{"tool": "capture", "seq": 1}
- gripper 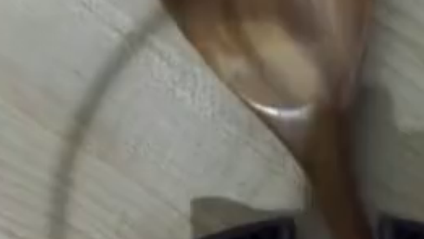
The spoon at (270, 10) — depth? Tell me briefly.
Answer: The depth is 185mm.
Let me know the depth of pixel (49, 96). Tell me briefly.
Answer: Close to 215mm.
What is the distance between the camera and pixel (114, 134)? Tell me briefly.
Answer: Maybe 213mm.
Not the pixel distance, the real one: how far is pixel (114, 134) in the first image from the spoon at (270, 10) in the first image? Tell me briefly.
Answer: My estimate is 69mm.
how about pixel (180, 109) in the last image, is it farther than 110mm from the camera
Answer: yes
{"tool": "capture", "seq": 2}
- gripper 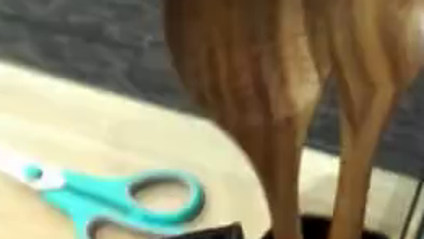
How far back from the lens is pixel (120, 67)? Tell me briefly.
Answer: Pixel (120, 67) sits about 1734mm away.
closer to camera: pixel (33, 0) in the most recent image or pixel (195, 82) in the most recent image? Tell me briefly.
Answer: Pixel (195, 82) in the most recent image sits closer.
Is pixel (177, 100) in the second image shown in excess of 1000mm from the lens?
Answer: yes
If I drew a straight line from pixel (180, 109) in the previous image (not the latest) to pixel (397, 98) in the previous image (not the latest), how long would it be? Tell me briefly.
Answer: The distance is about 73mm.
